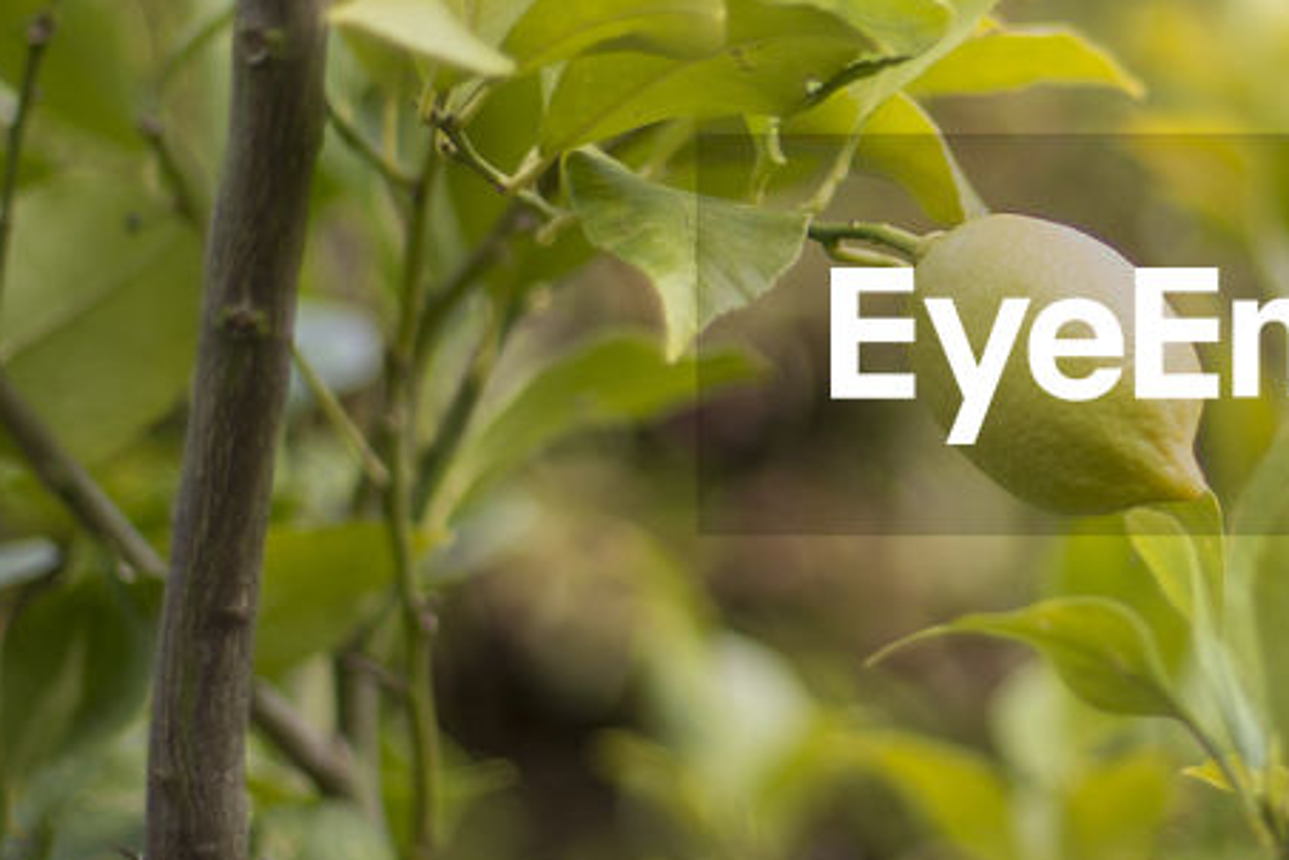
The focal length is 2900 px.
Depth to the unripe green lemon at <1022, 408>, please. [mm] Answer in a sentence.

Its depth is about 490 millimetres.

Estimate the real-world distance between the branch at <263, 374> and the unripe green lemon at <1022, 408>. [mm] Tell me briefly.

About 124 millimetres.

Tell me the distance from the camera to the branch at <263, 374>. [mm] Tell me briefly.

Roughly 468 millimetres from the viewpoint.

